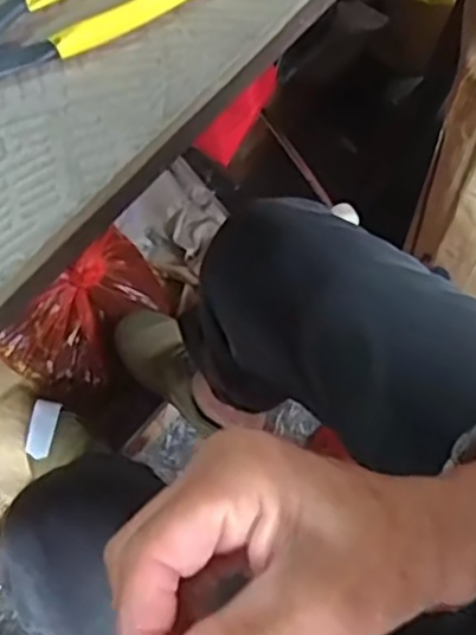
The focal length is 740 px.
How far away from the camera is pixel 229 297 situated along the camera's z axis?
51.3 centimetres

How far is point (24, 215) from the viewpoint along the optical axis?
0.312 m

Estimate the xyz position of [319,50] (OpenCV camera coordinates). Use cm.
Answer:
(11.1, -36.7, 99.0)

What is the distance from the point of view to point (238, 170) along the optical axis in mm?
1159

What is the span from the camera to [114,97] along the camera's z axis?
13.11 inches

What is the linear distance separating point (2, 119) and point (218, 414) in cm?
59.9

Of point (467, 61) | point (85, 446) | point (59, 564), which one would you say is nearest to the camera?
point (59, 564)

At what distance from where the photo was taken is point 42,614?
453mm

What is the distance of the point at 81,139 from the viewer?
324 millimetres

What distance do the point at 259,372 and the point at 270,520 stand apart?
12.98 inches

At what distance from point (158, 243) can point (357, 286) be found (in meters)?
0.694

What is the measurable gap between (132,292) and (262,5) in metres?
0.704

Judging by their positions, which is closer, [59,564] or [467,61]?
[59,564]

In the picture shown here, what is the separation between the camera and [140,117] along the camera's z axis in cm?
32.8

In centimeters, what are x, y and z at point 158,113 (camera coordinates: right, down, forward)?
(-3.7, -9.3, 32.8)

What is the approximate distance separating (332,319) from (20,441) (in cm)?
61.0

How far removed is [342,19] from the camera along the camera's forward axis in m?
0.996

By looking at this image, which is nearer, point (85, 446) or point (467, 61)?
point (467, 61)

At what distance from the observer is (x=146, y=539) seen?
0.701ft

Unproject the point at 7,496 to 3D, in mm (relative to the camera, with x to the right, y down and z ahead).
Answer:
(-292, 223, 953)

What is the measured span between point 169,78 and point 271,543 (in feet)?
0.695

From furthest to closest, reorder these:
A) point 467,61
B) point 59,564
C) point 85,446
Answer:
1. point 85,446
2. point 467,61
3. point 59,564
